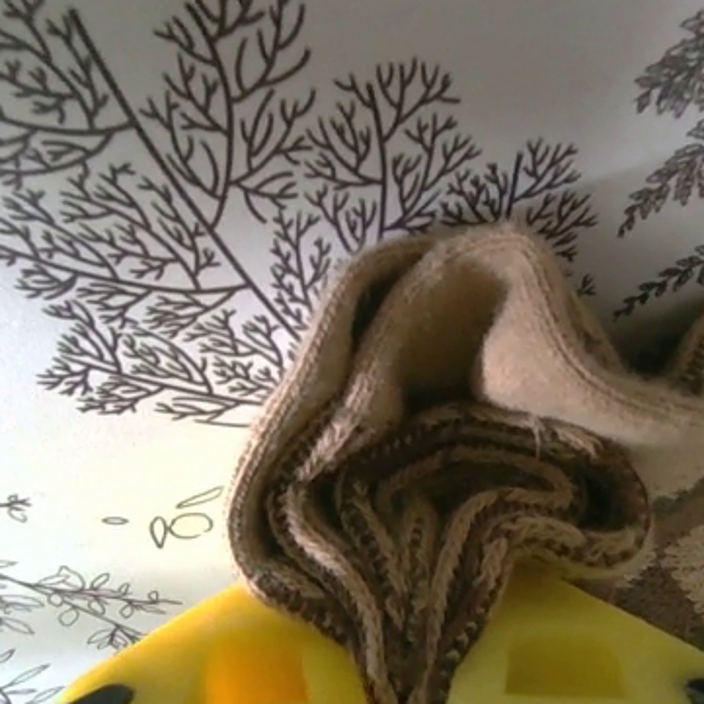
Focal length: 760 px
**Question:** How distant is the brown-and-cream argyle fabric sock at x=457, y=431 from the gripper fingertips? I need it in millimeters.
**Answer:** approximately 26 mm

